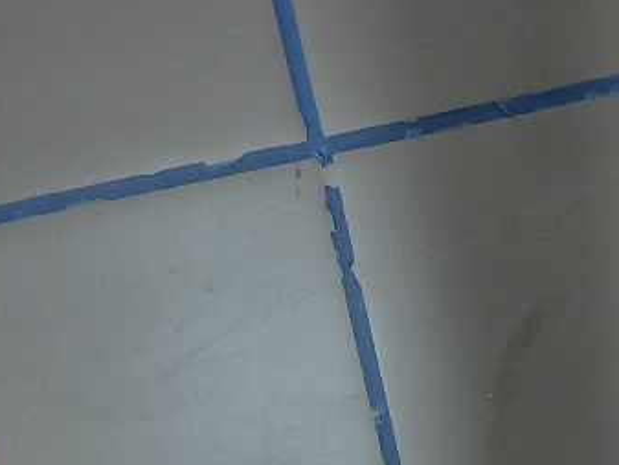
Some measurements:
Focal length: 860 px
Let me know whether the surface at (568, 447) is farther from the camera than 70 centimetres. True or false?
False.

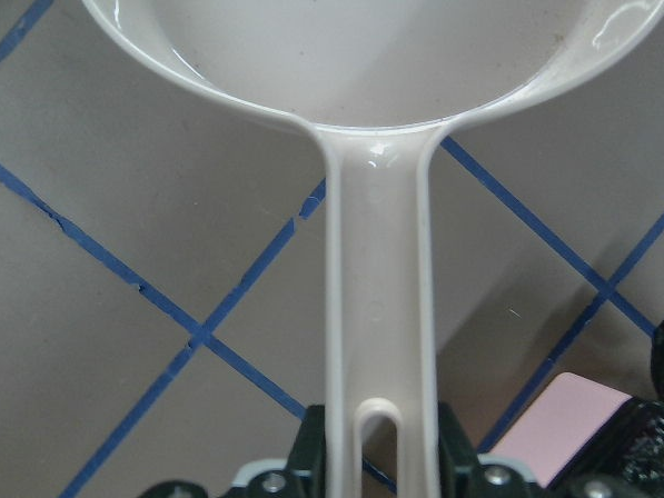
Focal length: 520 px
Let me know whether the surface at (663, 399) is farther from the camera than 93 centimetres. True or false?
False.

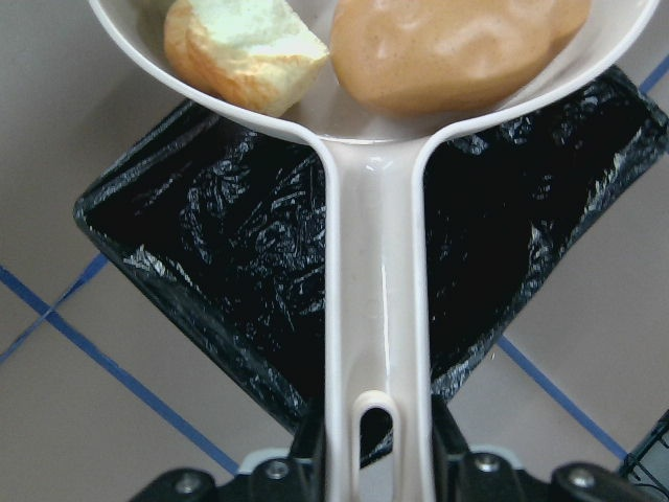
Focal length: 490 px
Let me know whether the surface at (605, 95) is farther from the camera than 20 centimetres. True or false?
True.

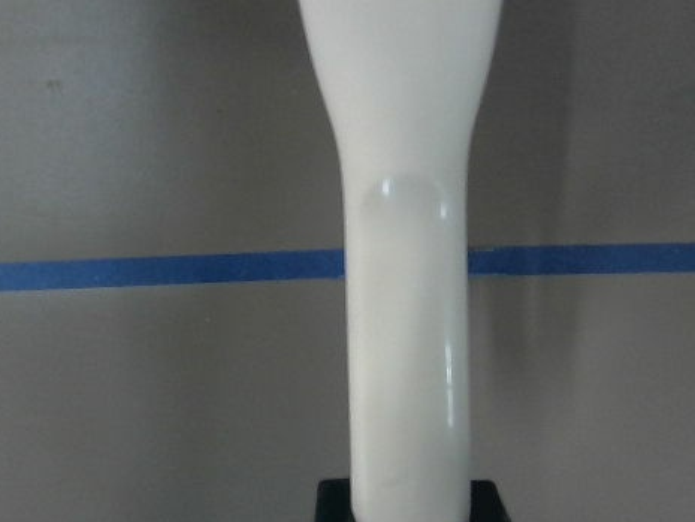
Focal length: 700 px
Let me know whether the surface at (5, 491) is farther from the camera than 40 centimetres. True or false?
False.

